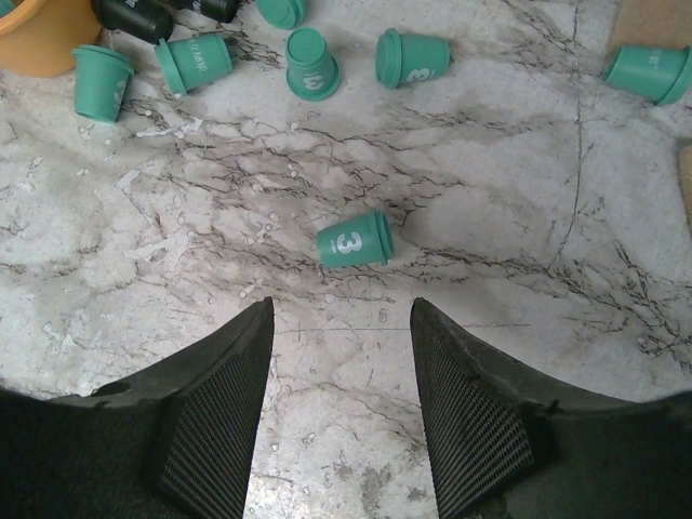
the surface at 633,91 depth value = 277 millimetres
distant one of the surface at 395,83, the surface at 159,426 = The surface at 395,83
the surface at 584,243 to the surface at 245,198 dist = 227 millimetres
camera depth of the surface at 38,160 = 293 millimetres
